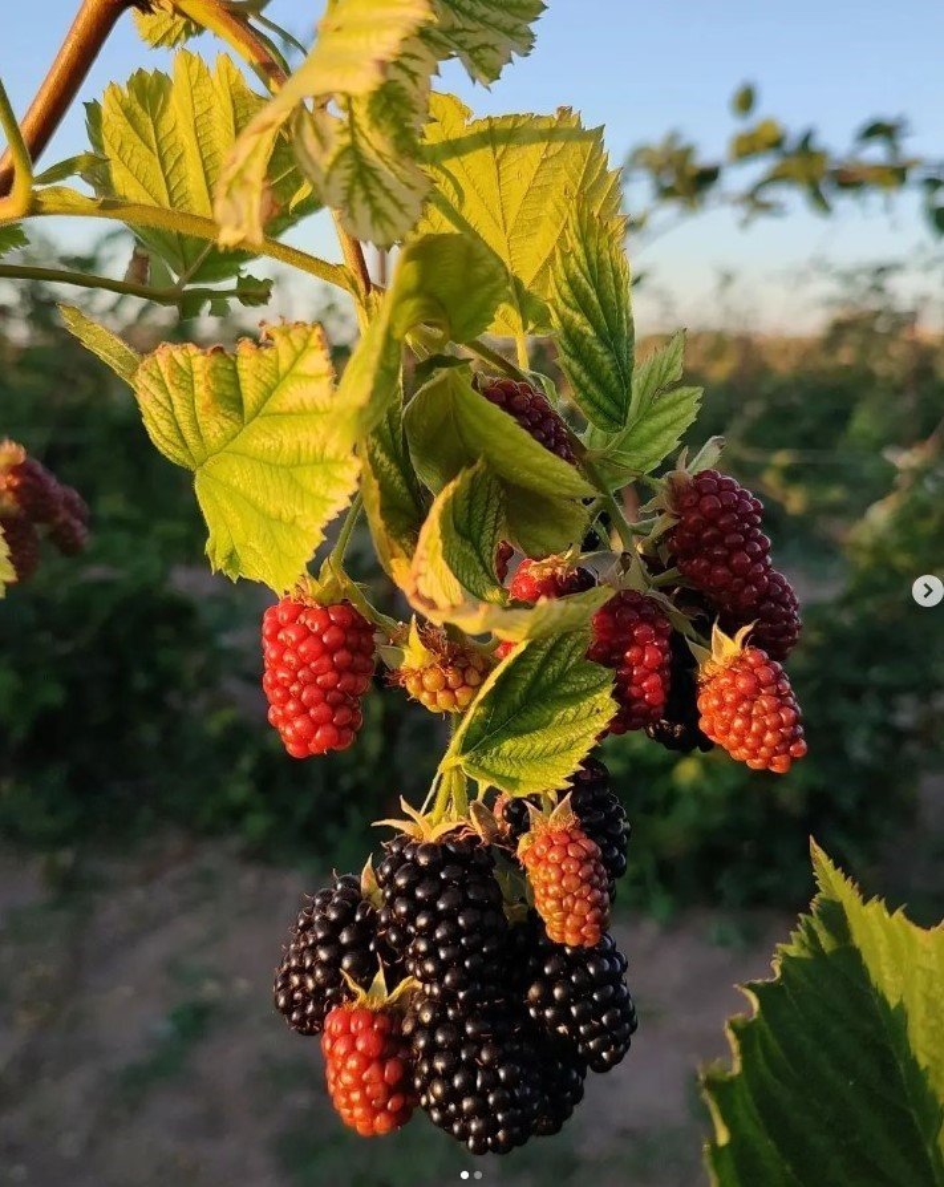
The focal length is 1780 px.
In terms of distance to the camera, between pixel [194, 146] and the ripe black blackberry at [445, 915] the larger belongs to pixel [194, 146].
In camera coordinates, the orange-red berry at [316, 673] has a depth of 12 inches.
The serrated green leaf at [256, 444] appears at a camera distance of 11 inches.
From where the picture was taken, pixel [603, 337] is about 12 inches away.
From where the picture was taken, pixel [430, 684] is about 12 inches away.
Along the camera's viewing axis, pixel [541, 182] is 13 inches out.
The straight-line distance between the orange-red berry at [316, 673] and pixel [541, 182] is 4 inches.
